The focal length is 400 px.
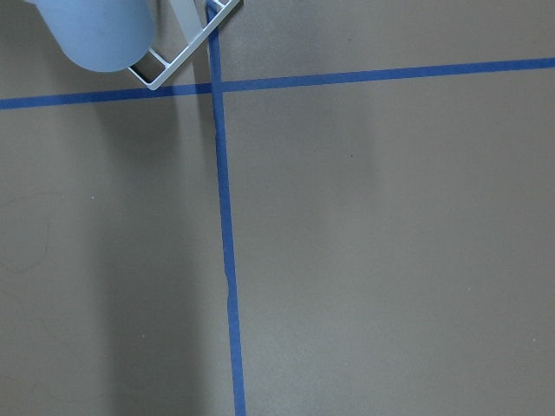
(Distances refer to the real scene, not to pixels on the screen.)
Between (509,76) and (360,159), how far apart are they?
0.17m

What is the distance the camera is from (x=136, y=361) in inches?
14.96

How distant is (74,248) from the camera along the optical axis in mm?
380

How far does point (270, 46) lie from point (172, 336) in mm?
296

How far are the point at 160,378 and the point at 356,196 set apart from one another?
256 mm

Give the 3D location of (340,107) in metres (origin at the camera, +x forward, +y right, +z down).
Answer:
(0.392, 0.061, -0.097)

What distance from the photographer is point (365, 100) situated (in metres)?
0.39

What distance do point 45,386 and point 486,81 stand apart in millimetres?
518

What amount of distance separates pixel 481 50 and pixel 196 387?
0.43m

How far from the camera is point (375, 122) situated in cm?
39.2

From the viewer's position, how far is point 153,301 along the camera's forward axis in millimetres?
381

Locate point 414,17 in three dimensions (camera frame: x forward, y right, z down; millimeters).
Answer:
(397, 136, -188)

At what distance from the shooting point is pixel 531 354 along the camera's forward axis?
1.276 feet

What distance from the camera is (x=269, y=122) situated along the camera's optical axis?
38.8 cm

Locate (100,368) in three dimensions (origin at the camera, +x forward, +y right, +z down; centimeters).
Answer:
(37.9, -16.8, 15.4)

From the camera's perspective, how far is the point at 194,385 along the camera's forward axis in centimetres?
38.0

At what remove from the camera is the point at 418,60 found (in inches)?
15.58

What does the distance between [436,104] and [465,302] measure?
0.20m
